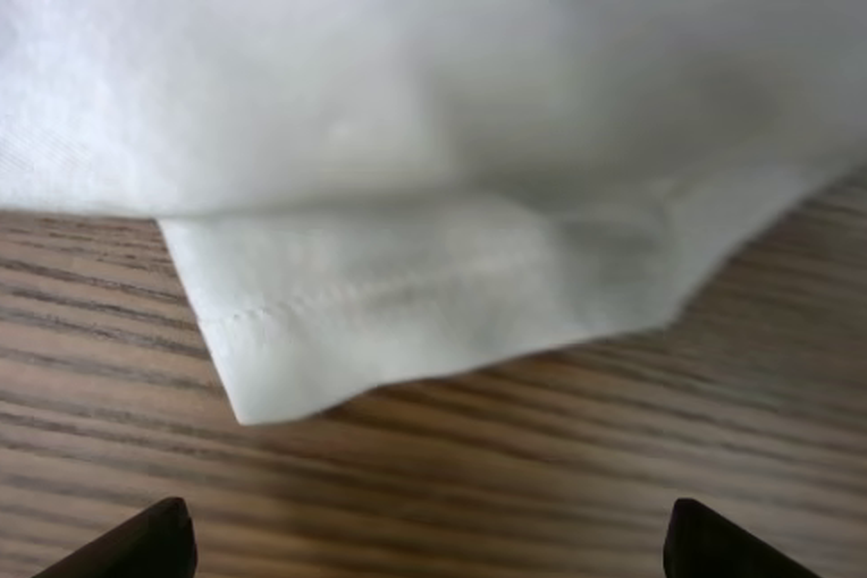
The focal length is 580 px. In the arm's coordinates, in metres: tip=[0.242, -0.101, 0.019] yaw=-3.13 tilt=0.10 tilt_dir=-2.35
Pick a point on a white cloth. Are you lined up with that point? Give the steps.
White cloth: pixel (453, 181)
Where the gripper would land: (421, 428)
Offset right in the image ≈ 0.006 m
Offset up in the image ≈ 0.051 m
Image right, in the arm's axes = (cos(yaw), sin(yaw)) = (cos(-3.13), sin(-3.13)) = (-1.000, -0.012)
Image up, in the arm's axes = (-sin(yaw), cos(yaw)) = (0.012, -1.000)
Move = offset right × image right + offset up × image up = 0.006 × (-1.000, -0.012) + 0.051 × (0.012, -1.000) = (-0.005, -0.051) m
New position = tip + move = (0.242, -0.101) + (-0.005, -0.051) = (0.237, -0.152) m
Length of the move = √((-0.005)² + (-0.051)²) = 0.051 m
Lined up (within 0.02 m)? 0.051 ≥ 0.02, so no
